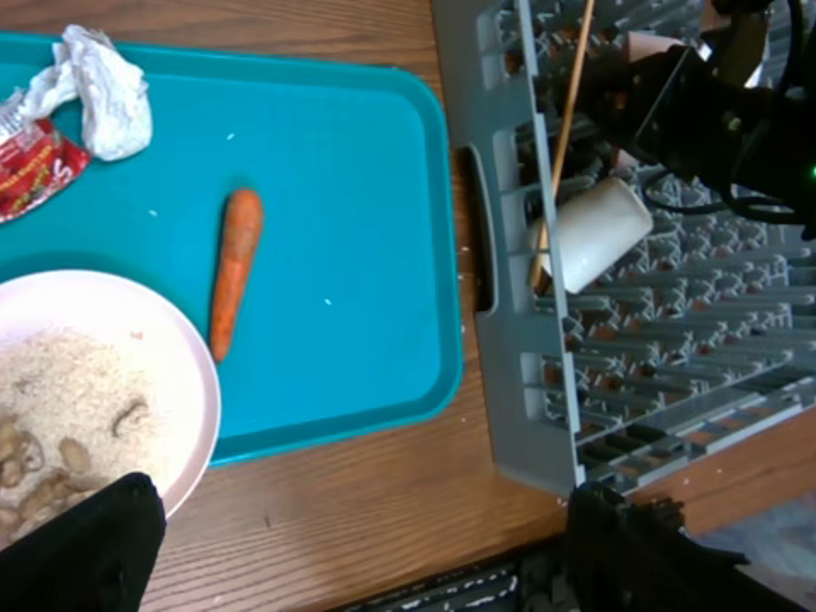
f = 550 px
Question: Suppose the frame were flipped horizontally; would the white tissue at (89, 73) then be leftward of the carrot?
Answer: no

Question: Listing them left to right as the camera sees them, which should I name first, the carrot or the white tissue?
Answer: the white tissue

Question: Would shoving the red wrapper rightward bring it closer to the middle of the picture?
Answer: yes

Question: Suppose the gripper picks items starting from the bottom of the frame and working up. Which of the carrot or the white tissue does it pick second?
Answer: the white tissue

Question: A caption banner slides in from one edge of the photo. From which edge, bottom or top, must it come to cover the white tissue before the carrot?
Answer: top

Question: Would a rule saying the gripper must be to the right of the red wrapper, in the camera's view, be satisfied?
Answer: yes

